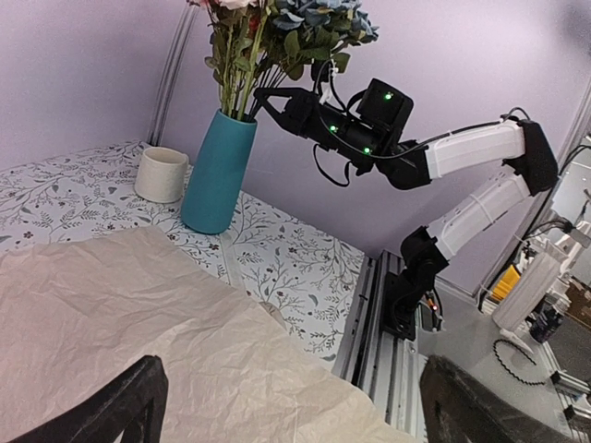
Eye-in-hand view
> What's the sideways correction so the jaws line up with the vase at pixel 214,186?
Left: 0.131 meters
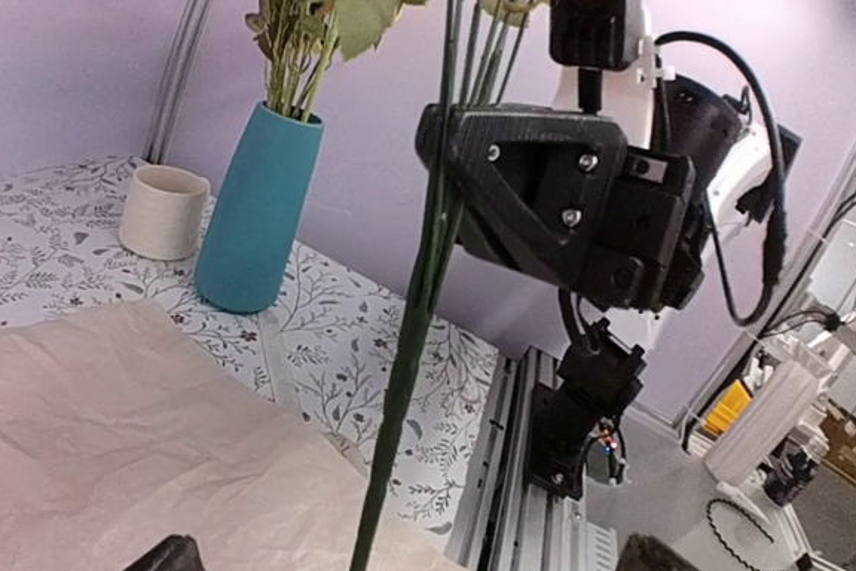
> What's the sideways correction so the jaws line up with the vase at pixel 256,216?
Left: 0.148 meters
